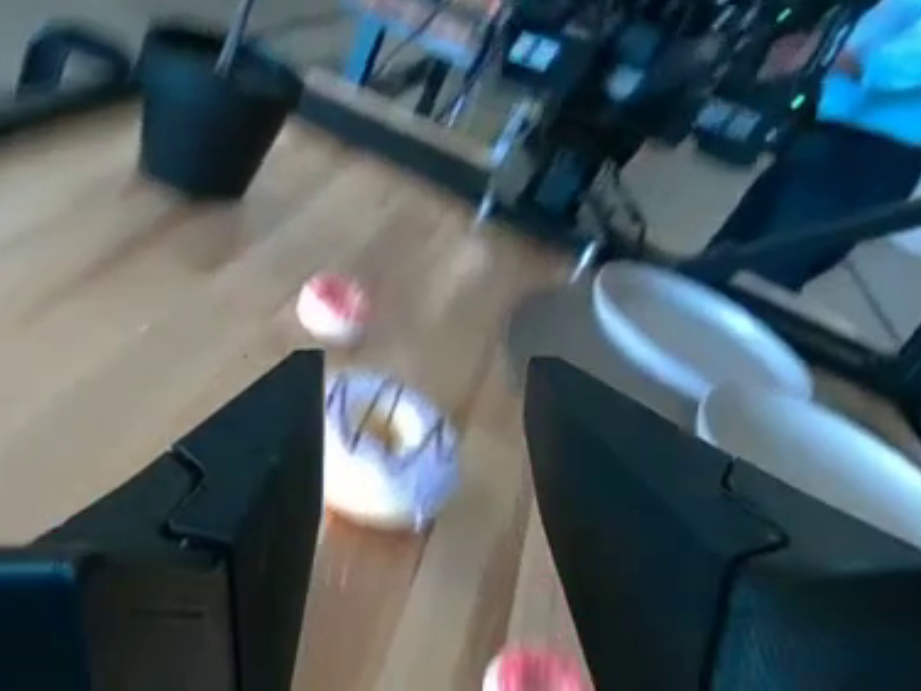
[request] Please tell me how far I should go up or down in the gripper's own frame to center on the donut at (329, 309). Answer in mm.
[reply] Down by 148 mm.
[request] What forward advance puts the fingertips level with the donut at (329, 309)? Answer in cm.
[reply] 36.6 cm.
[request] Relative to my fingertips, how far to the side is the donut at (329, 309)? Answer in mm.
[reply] Left by 38 mm.
